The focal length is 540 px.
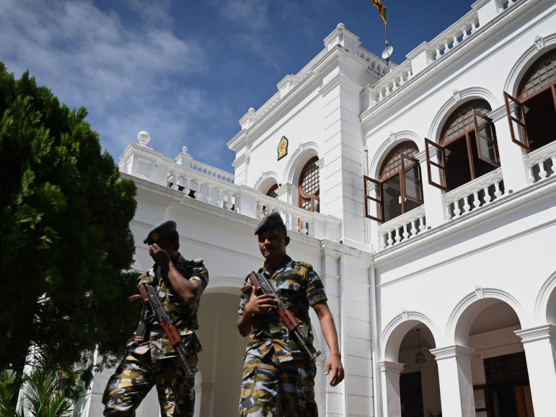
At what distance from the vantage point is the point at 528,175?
9.19 meters

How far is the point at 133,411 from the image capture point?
3.21 m

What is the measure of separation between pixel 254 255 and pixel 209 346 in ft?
10.9

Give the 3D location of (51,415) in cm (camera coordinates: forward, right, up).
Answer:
(747, -312, -286)

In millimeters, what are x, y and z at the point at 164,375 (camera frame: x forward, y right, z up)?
(3341, -703, -1030)

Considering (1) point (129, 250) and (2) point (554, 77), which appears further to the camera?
(2) point (554, 77)

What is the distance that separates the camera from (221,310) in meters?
12.5

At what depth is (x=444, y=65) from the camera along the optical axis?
11169 mm

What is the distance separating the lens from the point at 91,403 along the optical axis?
7.66 meters

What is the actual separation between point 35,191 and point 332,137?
9848 millimetres

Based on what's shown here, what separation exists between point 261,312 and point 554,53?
863cm

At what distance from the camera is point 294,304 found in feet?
11.4

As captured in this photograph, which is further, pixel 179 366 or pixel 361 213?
pixel 361 213

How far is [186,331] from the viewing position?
3.49 metres

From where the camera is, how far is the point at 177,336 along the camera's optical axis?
3327mm

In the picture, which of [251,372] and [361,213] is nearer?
[251,372]

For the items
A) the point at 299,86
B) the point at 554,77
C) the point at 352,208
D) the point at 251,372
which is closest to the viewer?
the point at 251,372

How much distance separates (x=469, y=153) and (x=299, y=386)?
26.8 feet

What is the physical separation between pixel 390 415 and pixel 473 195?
15.0 feet

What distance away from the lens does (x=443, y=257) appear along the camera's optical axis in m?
10.2

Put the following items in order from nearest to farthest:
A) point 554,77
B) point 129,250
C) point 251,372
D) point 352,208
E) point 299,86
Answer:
point 251,372 → point 129,250 → point 554,77 → point 352,208 → point 299,86

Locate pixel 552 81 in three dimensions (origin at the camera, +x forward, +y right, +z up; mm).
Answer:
(9296, 4752, 2201)

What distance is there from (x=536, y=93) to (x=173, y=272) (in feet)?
27.4
